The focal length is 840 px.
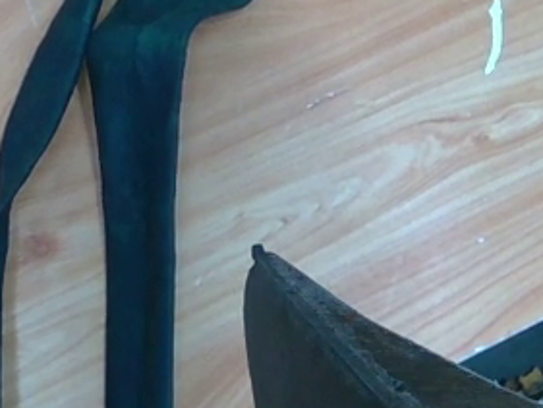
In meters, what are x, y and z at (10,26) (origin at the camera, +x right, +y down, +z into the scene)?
(-0.109, -0.075, 0.336)

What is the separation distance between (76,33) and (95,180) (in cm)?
6.1

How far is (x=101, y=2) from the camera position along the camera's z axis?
34.2 centimetres

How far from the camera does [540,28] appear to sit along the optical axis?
37.6 cm

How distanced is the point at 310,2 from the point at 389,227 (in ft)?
0.323

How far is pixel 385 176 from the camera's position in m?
0.359

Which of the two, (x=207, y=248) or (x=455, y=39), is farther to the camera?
(x=455, y=39)

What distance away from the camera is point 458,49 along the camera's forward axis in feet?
1.211

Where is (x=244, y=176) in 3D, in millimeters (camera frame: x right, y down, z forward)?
(-12, -11, 349)

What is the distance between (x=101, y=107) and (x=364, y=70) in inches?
4.37

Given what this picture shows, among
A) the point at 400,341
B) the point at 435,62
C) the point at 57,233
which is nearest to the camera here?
the point at 400,341

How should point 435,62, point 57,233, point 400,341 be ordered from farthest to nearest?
point 435,62 → point 57,233 → point 400,341

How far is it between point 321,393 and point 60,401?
0.244 metres

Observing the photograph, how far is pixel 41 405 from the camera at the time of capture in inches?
12.85

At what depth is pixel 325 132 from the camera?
0.356 m

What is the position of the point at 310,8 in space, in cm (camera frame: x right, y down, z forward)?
(1.5, -8.2, 36.0)

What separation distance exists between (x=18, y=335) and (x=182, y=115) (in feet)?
0.370

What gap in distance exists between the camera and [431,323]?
0.357 metres

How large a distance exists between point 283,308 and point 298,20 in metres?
0.251

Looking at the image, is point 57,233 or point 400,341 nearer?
point 400,341

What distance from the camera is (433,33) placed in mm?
368

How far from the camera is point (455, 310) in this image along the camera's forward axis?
0.359m
